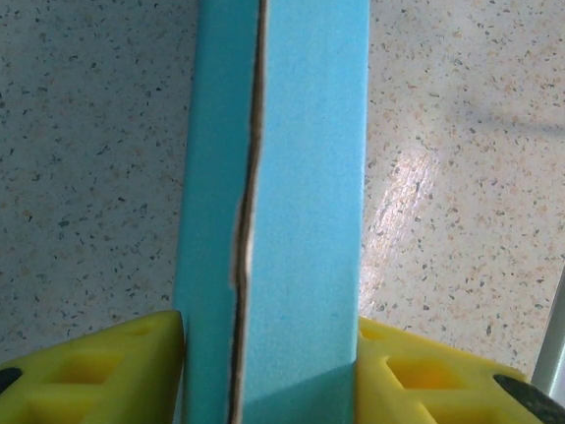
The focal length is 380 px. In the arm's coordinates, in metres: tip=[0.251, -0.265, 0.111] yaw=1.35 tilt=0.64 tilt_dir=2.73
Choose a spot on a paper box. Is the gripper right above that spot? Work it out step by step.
Paper box: at (266, 286)
Spot straight below the gripper: (255, 333)
Offset right in the picture ≈ -0.003 m
Offset up in the picture ≈ 0.014 m
Picture right, in the arm's axes = (cos(yaw), sin(yaw)) = (cos(1.35), sin(1.35)) = (0.219, 0.976)
Picture up, in the arm's axes = (-sin(yaw), cos(yaw)) = (-0.976, 0.219)
Move = offset right × picture right + offset up × picture up = -0.003 × (0.219, 0.976) + 0.014 × (-0.976, 0.219) = (-0.014, 0.000) m
New position = tip + move = (0.251, -0.265) + (-0.014, 0.000) = (0.237, -0.265) m
Length of the move = √((-0.014)² + 0.000²) = 0.014 m
Lined up (within 0.02 m)? 0.014 < 0.02, so yes
